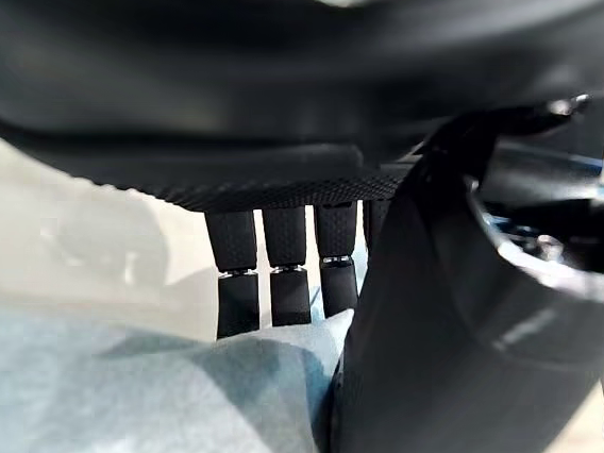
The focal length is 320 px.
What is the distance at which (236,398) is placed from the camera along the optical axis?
78mm

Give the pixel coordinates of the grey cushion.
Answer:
(147, 399)

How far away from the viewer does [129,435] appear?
0.065 metres

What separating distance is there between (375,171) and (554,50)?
0.037m

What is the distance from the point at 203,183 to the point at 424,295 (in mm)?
54

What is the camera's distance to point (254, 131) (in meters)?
0.061

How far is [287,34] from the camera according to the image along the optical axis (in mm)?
50

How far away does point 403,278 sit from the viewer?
0.214ft

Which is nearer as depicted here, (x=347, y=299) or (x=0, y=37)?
(x=0, y=37)

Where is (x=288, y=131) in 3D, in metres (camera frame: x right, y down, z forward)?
(-0.002, -0.018, 0.061)

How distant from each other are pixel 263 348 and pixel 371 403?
1.23 inches

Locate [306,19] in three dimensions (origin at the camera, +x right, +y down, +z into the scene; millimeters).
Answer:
(1, -31, 48)

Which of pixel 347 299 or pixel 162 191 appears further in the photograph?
pixel 347 299

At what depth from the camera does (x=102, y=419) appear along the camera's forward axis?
66 mm

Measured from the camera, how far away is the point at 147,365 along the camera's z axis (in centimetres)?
7.5

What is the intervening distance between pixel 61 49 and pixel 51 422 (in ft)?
0.220

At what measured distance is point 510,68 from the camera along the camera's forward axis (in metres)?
0.051

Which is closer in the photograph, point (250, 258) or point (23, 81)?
point (23, 81)
